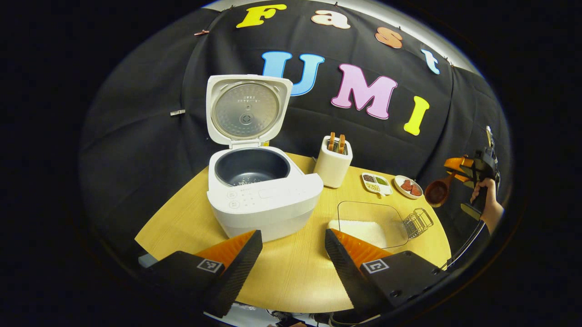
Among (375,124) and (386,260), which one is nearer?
(386,260)

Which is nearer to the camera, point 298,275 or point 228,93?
point 298,275

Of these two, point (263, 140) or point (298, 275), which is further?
point (263, 140)

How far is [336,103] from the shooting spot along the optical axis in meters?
0.674

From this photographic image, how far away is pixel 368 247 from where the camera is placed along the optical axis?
92mm

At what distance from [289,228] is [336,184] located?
332 mm

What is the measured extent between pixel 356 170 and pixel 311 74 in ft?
2.089

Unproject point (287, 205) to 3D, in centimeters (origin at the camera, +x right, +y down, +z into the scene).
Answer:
(-0.7, 7.2, 23.0)

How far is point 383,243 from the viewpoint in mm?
313

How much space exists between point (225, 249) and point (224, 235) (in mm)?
286

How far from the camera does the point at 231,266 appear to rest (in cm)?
7.1

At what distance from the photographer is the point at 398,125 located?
0.664 metres

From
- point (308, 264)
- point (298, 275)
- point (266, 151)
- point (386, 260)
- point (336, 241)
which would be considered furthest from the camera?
point (266, 151)

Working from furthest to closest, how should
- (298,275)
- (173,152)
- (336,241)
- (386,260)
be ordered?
(173,152)
(298,275)
(336,241)
(386,260)

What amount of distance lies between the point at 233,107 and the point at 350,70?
0.650m

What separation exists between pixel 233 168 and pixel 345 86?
2.276ft

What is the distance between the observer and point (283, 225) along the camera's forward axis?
0.266 metres

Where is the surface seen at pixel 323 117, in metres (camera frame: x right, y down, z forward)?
(0.168, -0.295, 0.720)

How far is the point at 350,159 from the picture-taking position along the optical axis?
19.46 inches

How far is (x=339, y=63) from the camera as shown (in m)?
0.555

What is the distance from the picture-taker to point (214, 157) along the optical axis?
38.6 centimetres

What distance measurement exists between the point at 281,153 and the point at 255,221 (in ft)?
0.919

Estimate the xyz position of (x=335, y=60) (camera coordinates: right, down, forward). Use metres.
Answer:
(0.233, -0.644, 0.546)
